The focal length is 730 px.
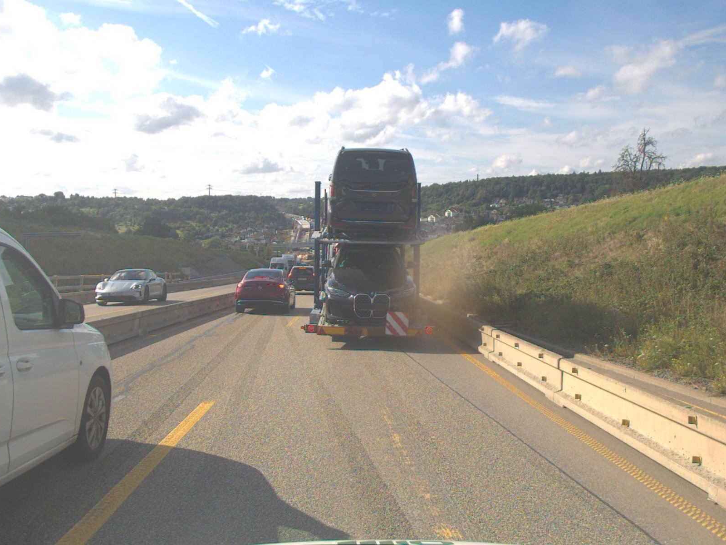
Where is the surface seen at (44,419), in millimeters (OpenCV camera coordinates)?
(-1997, 876, 4580)

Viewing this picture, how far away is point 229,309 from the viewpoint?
26151 millimetres

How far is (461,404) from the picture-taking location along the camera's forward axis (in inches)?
326

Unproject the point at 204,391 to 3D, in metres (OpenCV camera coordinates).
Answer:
(-1.93, 1.38, 8.92)

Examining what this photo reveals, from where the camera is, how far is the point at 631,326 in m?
12.9

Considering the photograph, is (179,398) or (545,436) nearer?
(545,436)

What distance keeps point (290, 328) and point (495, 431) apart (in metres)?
12.2

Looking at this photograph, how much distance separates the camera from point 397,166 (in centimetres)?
1450

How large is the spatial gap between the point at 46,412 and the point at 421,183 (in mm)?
10672

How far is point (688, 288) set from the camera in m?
18.7

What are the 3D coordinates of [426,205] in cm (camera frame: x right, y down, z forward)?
(126, -127, 1455)

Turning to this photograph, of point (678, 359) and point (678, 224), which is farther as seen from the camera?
point (678, 224)

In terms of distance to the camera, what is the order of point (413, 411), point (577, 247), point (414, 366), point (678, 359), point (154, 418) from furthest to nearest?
point (577, 247) → point (414, 366) → point (678, 359) → point (413, 411) → point (154, 418)

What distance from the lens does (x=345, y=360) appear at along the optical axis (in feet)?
40.6

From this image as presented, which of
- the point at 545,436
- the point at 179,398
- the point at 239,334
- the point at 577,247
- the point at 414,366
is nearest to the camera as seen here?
the point at 545,436

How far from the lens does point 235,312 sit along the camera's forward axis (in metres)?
24.9

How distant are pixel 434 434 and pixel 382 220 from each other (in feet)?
26.4

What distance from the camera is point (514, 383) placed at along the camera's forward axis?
997 centimetres

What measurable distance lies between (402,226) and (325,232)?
2.20 meters

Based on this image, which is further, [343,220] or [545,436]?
[343,220]

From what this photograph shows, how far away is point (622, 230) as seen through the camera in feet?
126

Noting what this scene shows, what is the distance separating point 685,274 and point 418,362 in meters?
10.7

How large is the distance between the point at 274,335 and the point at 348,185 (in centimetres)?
418
